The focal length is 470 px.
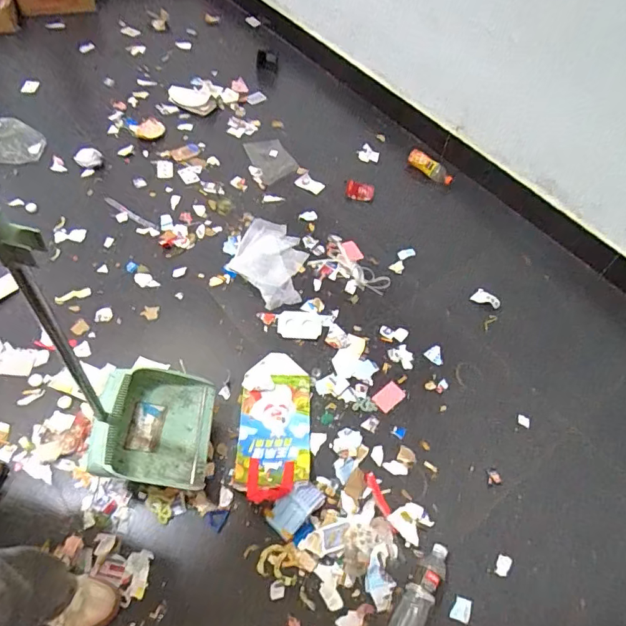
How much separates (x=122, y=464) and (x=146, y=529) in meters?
0.179

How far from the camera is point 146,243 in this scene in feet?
5.285

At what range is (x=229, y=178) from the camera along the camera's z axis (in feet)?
6.057

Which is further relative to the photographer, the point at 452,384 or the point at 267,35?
the point at 267,35

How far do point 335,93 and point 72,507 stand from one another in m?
1.943

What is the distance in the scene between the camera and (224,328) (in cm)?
142.9

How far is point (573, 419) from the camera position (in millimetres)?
1365

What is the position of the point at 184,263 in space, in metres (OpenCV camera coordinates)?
(-0.424, -0.163, 1.562)

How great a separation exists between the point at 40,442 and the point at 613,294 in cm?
178.1

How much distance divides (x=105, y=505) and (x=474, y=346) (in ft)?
3.639

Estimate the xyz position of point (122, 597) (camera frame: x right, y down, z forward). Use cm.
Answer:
(-40.4, 60.3, 100.7)

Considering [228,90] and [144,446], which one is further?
[228,90]

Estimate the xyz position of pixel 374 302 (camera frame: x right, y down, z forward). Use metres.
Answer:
(0.196, -0.033, 1.515)

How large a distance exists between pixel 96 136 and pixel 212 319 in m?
1.152

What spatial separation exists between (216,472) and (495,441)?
745mm

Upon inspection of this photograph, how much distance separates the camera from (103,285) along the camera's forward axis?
1487 millimetres

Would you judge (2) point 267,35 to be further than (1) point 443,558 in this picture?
Yes

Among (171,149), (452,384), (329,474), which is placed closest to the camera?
(329,474)

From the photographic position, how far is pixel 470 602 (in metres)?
1.071

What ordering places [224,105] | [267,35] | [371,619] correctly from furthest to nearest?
1. [267,35]
2. [224,105]
3. [371,619]

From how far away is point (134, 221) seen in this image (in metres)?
1.672

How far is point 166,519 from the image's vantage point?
111.7cm

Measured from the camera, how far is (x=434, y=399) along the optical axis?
4.443ft
